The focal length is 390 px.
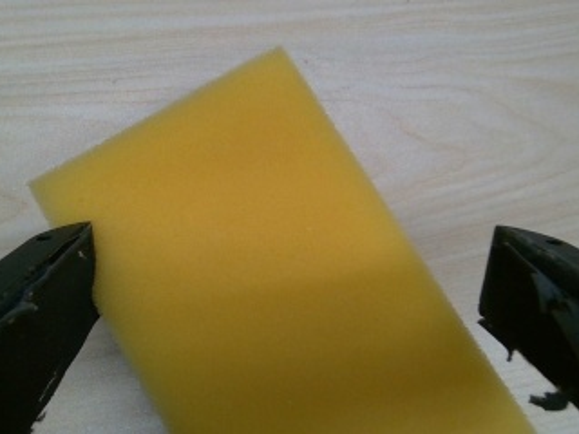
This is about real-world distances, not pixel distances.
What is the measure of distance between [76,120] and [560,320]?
0.135 metres

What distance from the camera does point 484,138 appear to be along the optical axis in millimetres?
147

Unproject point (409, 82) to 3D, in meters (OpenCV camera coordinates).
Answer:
(0.043, -0.049, 0.145)

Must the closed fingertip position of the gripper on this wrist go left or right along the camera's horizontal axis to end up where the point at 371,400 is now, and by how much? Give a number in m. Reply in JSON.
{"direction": "right", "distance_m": 0.017}

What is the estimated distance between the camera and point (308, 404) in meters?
0.078

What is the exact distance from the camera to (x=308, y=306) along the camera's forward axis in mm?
80

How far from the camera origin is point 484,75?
0.152m

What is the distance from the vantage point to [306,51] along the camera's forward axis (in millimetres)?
140

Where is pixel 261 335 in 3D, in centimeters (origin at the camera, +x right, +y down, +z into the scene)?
(-0.6, 2.4, 7.8)

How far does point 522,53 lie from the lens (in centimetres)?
15.6

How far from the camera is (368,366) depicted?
81 millimetres

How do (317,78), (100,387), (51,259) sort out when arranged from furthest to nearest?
(317,78)
(100,387)
(51,259)

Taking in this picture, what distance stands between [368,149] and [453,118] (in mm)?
35

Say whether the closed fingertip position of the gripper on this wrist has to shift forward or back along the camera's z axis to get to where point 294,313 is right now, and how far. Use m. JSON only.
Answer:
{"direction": "back", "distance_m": 0.035}

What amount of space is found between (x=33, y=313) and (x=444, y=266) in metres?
0.119

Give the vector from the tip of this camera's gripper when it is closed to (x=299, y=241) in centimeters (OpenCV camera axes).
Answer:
(0.2, -0.3, -3.3)

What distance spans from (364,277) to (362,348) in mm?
14

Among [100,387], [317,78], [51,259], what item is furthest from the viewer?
[317,78]

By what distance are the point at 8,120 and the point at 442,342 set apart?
0.452 feet

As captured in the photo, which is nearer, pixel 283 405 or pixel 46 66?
pixel 283 405

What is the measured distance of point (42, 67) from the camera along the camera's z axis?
0.122 m

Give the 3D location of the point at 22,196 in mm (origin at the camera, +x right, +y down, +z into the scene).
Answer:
(-82, -6, 114)

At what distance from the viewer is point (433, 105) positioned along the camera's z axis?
14.5 cm

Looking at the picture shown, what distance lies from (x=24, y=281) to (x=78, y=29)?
0.329 feet

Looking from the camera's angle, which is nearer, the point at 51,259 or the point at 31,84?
the point at 51,259

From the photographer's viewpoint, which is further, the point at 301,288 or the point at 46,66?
the point at 46,66

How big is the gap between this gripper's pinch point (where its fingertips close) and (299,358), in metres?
0.041
